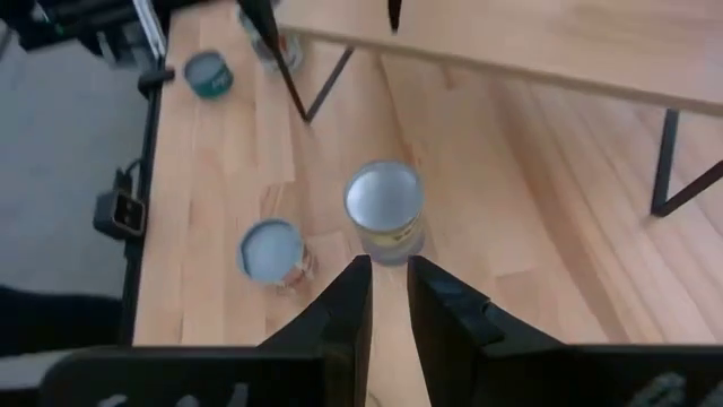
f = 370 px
The can located at x=382, y=192 lies roughly 19.7 centimeters from the fingertips.
